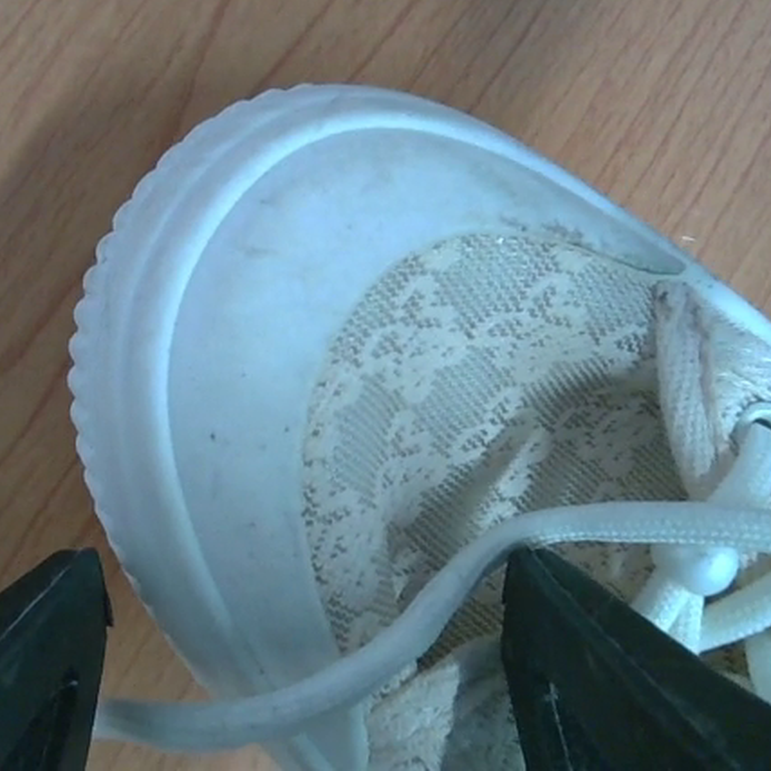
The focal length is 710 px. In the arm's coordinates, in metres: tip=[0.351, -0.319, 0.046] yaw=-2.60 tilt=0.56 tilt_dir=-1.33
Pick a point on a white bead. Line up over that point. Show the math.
White bead: pixel (706, 571)
Spot straight below the gripper: (305, 596)
Gap right in the picture ≈ 0.044 m
Gap up in the picture ≈ 0.006 m
Picture right, in the arm's axes = (cos(yaw), sin(yaw)) = (cos(-2.60), sin(-2.60)) = (-0.857, -0.516)
Picture up, in the arm's axes = (-sin(yaw), cos(yaw)) = (0.516, -0.857)
Move = gap right · picture right + gap up · picture up = 0.044 · (-0.857, -0.516) + 0.006 · (0.516, -0.857) = (-0.035, -0.028) m
Target = tip + move = (0.351, -0.319) + (-0.035, -0.028) = (0.316, -0.347) m
Length of the move = √((-0.035)² + (-0.028)²) = 0.045 m
Already lined up (within 0.02 m)? 0.045 ≥ 0.02, so no
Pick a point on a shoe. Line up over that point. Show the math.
Shoe: pixel (381, 354)
Spot straight below the gripper: (305, 596)
Gap right in the picture ≈ 0.008 m
Gap up in the picture ≈ 0.033 m
Picture right, in the arm's axes = (cos(yaw), sin(yaw)) = (cos(-2.60), sin(-2.60)) = (-0.857, -0.516)
Picture up, in the arm's axes = (-sin(yaw), cos(yaw)) = (0.516, -0.857)
Move = gap right · picture right + gap up · picture up = 0.008 · (-0.857, -0.516) + 0.033 · (0.516, -0.857) = (0.010, -0.032) m
Target = tip + move = (0.351, -0.319) + (0.010, -0.032) = (0.361, -0.351) m
Length of the move = √(0.010² + (-0.032)²) = 0.034 m
Already lined up (within 0.02 m)? 0.034 ≥ 0.02, so no
